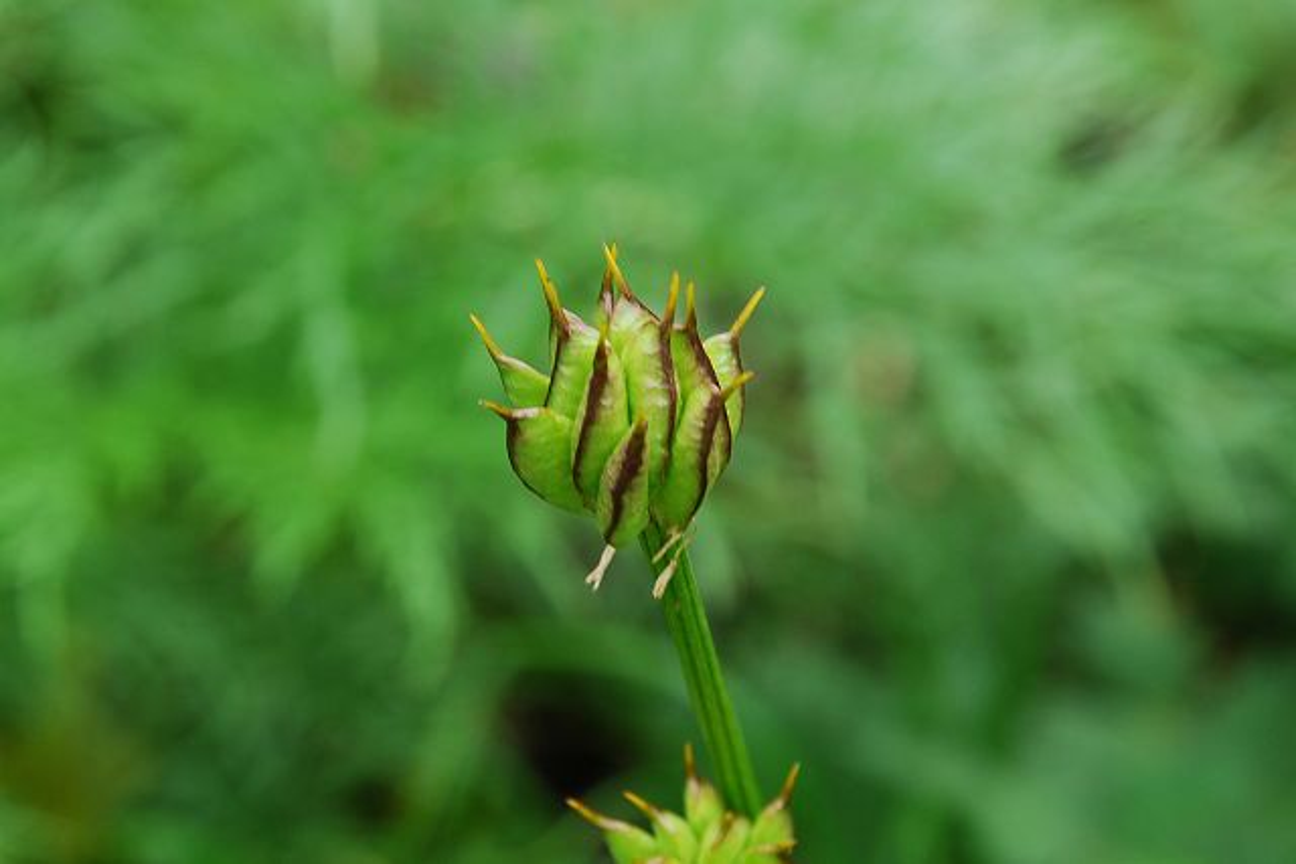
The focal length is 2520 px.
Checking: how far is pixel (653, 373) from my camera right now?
around 13.0 centimetres
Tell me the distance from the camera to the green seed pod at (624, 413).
around 13.0 centimetres
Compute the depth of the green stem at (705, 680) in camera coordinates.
around 13.8 centimetres
